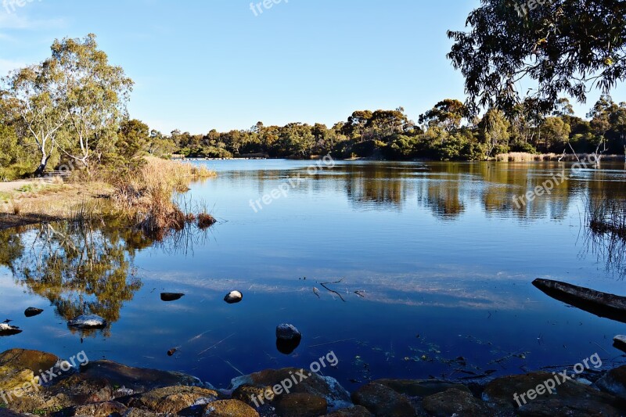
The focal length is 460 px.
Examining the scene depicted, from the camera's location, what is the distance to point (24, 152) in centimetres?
2778

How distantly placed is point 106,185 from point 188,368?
22.4 meters

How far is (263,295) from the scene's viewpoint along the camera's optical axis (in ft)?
28.0

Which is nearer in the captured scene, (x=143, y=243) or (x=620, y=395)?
(x=620, y=395)

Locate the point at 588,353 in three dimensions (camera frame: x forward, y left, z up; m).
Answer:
(6.05, -3.62, -1.90)

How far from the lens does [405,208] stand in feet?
66.7

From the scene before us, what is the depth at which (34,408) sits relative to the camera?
4145 millimetres

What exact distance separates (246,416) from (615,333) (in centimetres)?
566

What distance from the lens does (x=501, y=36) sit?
7.17m

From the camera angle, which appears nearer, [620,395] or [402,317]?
[620,395]

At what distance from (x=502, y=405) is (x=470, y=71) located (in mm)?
5301

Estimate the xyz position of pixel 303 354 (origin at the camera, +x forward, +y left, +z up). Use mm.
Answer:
(6078, 129, -1930)

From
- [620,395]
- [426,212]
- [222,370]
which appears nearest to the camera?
[620,395]

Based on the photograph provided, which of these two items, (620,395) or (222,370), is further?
(222,370)

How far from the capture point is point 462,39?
296 inches

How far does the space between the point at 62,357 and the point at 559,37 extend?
27.1ft

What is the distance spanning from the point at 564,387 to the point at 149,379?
433cm

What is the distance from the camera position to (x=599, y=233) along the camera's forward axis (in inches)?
544

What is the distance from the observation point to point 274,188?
3023 centimetres

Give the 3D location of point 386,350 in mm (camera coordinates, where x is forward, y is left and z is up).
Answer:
(6137, -985, -1897)

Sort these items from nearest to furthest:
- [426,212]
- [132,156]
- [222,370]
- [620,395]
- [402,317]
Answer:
1. [620,395]
2. [222,370]
3. [402,317]
4. [426,212]
5. [132,156]

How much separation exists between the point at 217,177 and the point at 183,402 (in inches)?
1504

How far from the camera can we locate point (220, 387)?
17.2 ft
